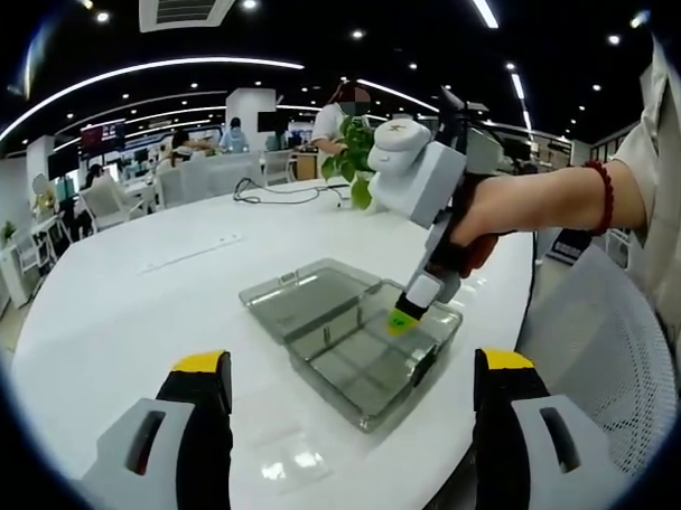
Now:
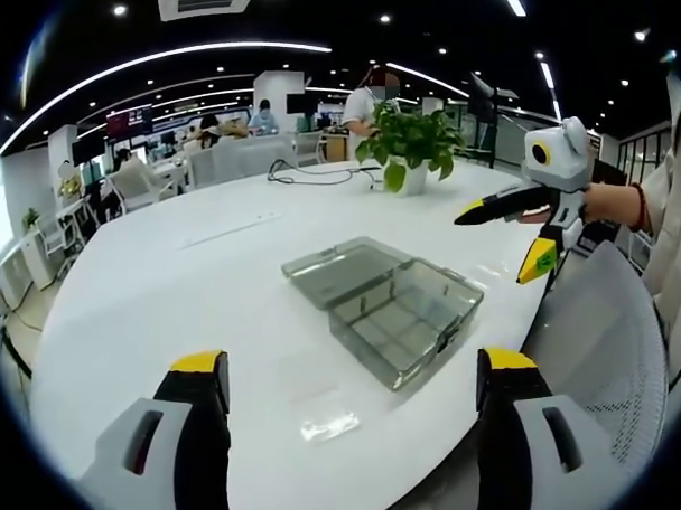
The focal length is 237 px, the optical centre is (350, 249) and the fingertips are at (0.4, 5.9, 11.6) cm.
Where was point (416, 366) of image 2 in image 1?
[391, 402]
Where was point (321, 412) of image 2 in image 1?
[286, 456]
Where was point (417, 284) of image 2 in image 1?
[387, 309]
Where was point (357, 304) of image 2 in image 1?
[321, 336]
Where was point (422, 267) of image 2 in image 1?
[392, 290]
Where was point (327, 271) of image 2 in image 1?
[288, 297]
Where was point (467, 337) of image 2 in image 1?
[446, 365]
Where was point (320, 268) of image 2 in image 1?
[281, 295]
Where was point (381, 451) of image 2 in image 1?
[357, 497]
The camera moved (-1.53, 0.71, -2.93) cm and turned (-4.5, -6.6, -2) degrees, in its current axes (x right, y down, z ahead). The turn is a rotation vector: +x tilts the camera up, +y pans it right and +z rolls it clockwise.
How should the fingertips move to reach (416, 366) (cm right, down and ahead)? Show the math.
Same point in image 1: (391, 402)
Lens distortion: too large to triangulate
Depth ≈ 18.5 cm
Right of the camera ≈ 5.8 cm
Down from the camera ≈ 10.3 cm
From the fingertips = (right, down, depth) − fingertips = (5.8, 10.3, 18.5) − (0.4, 5.9, 11.6) = (5.4, 4.4, 6.9) cm
Is that point where the fingertips would close? no
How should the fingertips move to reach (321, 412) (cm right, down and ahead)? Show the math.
Same point in image 1: (286, 456)
Lens distortion: too large to triangulate
Depth ≈ 18.0 cm
Right of the camera ≈ -2.7 cm
Down from the camera ≈ 15.1 cm
From the fingertips = (right, down, depth) − fingertips = (-2.7, 15.1, 18.0) − (0.4, 5.9, 11.6) = (-3.1, 9.2, 6.4) cm
Is that point where the fingertips would close? no
